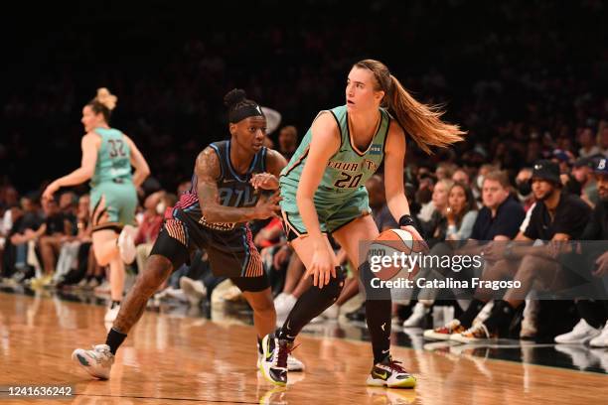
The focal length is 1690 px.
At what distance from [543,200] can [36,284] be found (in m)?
11.9

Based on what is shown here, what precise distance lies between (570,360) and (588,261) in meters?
1.58

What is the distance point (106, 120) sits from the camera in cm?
1472

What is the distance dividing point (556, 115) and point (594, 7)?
4772mm

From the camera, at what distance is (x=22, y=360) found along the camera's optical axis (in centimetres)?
1006

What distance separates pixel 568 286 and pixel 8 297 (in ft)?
29.1

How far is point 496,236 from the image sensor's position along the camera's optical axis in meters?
13.4

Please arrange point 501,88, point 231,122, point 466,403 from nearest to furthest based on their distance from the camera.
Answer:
point 466,403 < point 231,122 < point 501,88

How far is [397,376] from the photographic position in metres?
8.61

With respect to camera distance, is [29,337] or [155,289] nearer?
[155,289]

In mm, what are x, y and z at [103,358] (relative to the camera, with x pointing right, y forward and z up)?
(-1056, 8899, -826)

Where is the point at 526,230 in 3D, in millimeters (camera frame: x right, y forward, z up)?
(1725, 13101, -220)

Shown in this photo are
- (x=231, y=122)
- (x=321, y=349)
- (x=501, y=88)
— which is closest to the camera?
(x=231, y=122)

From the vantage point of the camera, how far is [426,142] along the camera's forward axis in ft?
28.4

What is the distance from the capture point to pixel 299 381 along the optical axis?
915 cm

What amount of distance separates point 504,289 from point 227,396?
4.96 meters

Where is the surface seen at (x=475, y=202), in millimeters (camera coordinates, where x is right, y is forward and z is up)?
(1486, 14622, -4)

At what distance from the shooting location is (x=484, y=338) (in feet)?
41.4

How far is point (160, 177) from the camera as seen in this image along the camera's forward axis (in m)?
27.8

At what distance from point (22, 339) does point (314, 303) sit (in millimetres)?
3960

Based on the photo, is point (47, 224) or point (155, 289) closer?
point (155, 289)

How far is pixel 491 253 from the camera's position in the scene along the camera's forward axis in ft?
42.7

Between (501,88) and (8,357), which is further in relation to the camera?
(501,88)
